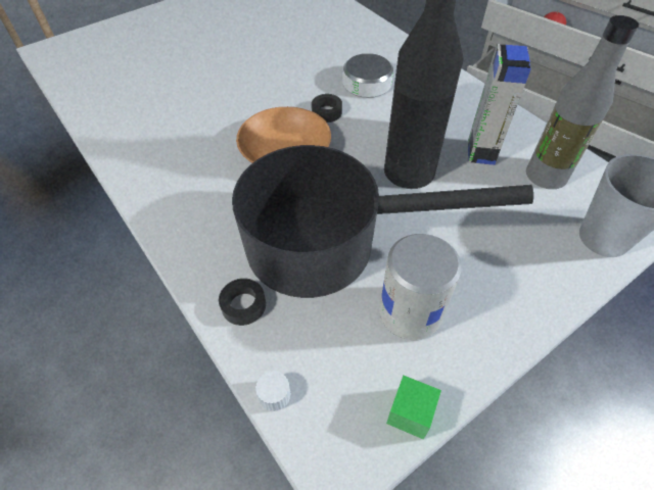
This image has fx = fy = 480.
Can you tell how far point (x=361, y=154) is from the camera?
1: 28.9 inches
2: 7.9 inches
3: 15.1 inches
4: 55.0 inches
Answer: 1
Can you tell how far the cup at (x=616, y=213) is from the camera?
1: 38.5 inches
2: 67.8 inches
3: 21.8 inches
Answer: 3
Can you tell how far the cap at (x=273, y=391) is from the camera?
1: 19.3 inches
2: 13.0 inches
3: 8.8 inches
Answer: 1
